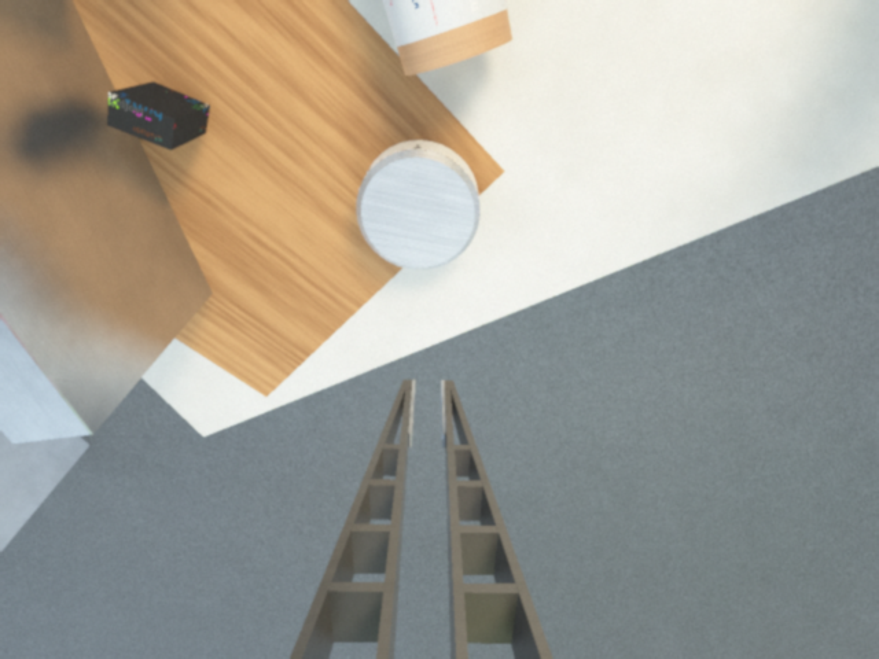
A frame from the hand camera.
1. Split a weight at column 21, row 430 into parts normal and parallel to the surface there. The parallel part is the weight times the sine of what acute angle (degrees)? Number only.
0
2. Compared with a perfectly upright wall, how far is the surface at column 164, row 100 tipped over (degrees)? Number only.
0
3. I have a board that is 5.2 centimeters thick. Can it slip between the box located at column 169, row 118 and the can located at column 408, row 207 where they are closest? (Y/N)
Y
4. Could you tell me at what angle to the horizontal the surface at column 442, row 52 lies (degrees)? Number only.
12
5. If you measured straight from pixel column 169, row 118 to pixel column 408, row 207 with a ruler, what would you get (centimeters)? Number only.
14.9
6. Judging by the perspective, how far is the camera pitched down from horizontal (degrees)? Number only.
57
